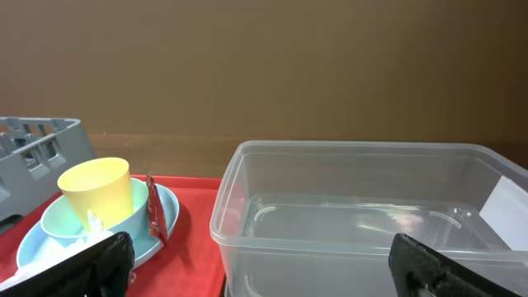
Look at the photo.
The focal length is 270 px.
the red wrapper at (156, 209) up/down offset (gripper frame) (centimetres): down by 12
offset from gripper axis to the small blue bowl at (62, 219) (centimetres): left by 24 / down by 14
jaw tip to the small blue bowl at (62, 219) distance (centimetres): 33
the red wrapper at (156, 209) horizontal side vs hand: left
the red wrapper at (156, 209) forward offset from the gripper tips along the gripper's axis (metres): 0.18
